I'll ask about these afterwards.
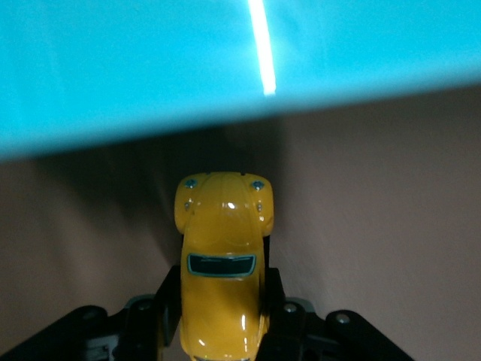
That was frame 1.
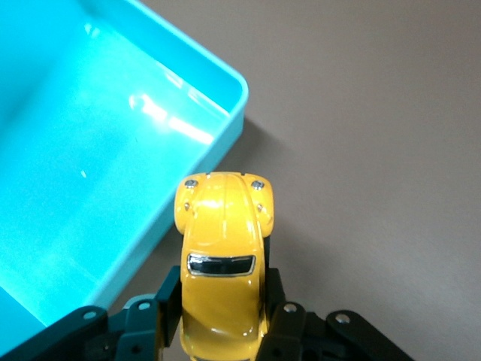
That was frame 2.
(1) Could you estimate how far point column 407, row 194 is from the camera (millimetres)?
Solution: 290 mm.
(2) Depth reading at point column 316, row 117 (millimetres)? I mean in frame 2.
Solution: 300 mm.
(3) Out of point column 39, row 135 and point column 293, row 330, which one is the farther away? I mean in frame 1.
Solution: Point column 39, row 135.
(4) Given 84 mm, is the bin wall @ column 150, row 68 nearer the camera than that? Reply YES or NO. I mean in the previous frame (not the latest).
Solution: NO.
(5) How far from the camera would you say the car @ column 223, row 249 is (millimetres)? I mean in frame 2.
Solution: 125 mm.
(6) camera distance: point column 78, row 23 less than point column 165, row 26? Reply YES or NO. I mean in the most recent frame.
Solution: NO.
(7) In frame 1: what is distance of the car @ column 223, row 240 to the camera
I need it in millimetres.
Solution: 127 mm.
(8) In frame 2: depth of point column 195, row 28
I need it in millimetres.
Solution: 315 mm.
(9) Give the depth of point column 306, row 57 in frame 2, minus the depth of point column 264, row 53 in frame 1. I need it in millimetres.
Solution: 154 mm.
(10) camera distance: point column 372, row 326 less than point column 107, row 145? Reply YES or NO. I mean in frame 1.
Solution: YES.
